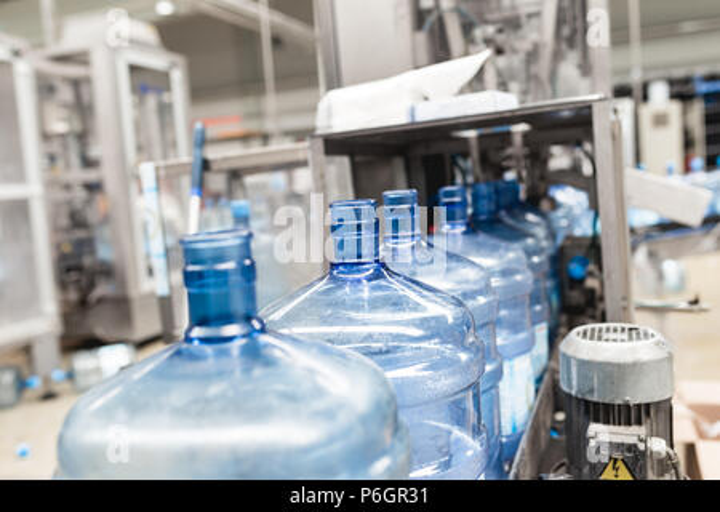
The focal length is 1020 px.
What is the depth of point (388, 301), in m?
1.116
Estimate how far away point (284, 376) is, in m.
0.839
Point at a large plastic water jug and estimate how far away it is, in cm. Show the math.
Pixel: (237, 397)
Endpoints: (80, 397), (394, 400)
Size in the image = √((394 - 80)² + (400 - 397)²) = 314 px
True size ≈ 25.6 cm
Depth = focal length × true size / size in the image = 1020 × 25.6 / 314 = 83.2 cm
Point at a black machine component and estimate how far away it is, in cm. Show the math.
Pixel: (618, 404)
Endpoints: (607, 324), (628, 479)
Size in the image = √((628 - 607)² + (479 - 324)²) = 156 px
True size ≈ 18.5 cm
Depth = focal length × true size / size in the image = 1020 × 18.5 / 156 = 121.0 cm
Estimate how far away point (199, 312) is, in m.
0.848
